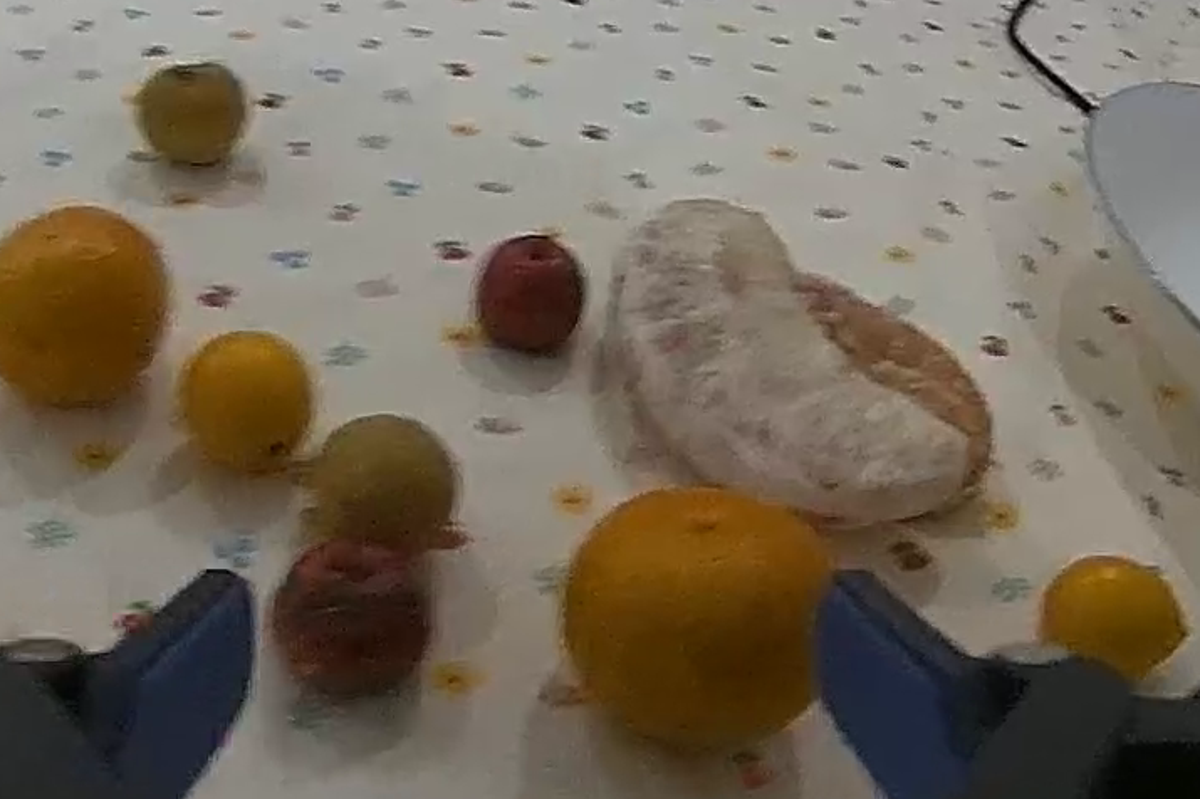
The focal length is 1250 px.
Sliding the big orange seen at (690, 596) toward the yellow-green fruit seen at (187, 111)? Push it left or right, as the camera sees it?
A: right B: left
B
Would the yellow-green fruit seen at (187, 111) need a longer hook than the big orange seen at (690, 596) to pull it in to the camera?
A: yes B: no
A
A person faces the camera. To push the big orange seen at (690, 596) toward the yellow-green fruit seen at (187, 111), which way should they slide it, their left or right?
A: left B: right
B
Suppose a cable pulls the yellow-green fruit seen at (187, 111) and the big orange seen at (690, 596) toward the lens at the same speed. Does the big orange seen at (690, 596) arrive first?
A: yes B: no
A
